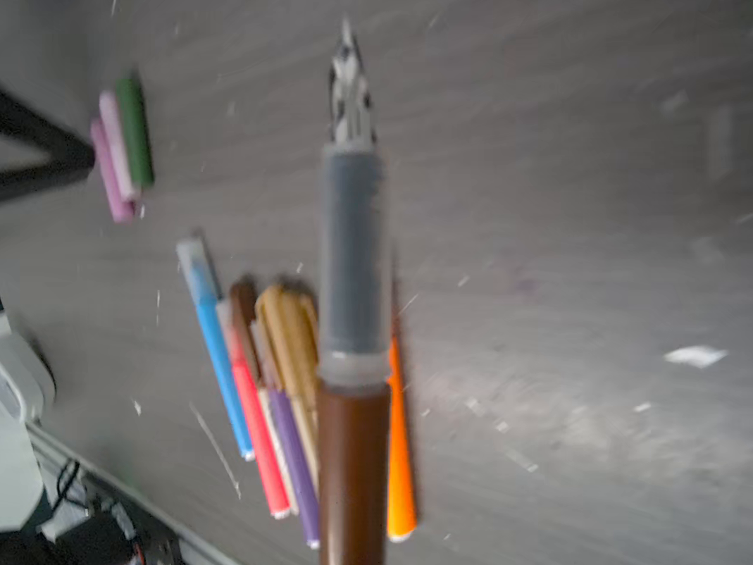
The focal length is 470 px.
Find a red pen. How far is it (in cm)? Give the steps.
Location: (265, 456)
Edge pixels: (221, 300), (282, 517)
Span in pixels = sqrt((282 - 221)^2 + (517 - 300)^2) = 225 px
Physical span ≈ 13.2 cm
Distance = focal length * physical span / span in pixels = 470 * 13.2 / 225 = 27.6 cm
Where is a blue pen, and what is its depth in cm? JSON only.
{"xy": [190, 248], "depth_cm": 28.8}
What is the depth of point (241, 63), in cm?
23.0
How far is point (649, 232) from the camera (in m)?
0.14
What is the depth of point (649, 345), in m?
0.15
